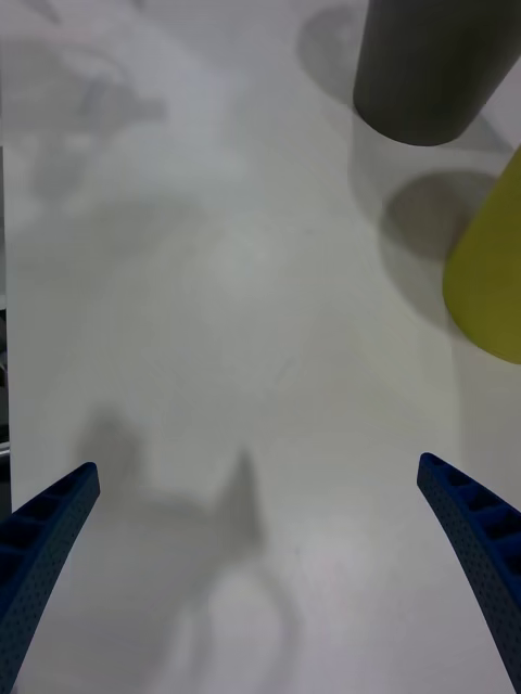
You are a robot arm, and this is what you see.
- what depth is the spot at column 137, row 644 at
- 29.7 centimeters
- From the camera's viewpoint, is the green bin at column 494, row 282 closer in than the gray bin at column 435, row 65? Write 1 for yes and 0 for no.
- 1
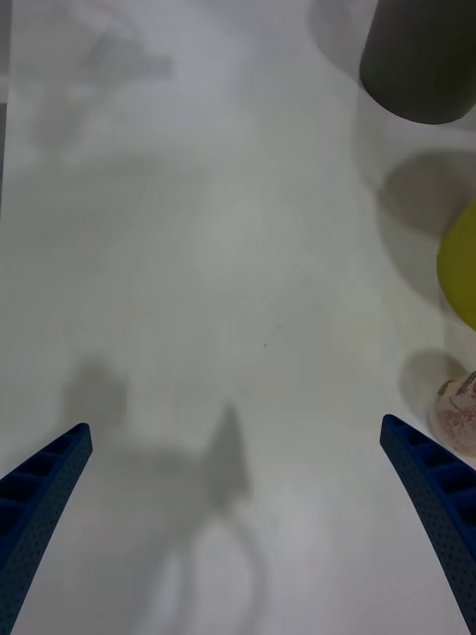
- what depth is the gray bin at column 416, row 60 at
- 41.4 centimeters
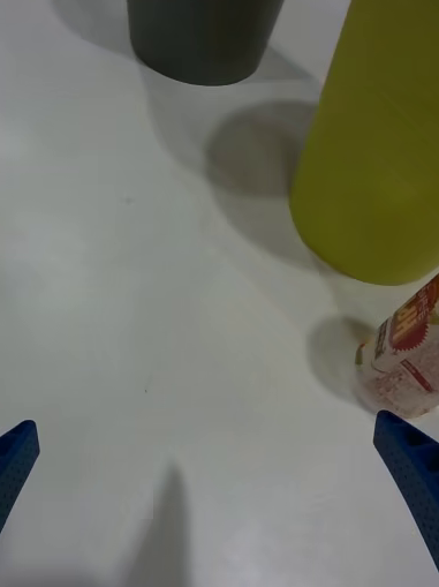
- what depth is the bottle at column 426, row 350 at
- 27.1 centimeters
